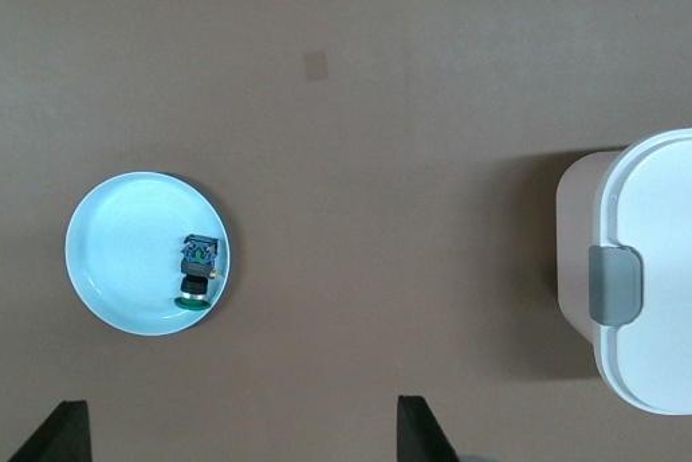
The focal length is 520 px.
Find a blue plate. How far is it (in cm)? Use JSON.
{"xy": [128, 231], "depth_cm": 58.8}
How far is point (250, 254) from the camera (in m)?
0.587
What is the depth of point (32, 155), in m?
0.583
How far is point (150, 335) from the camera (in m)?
0.587
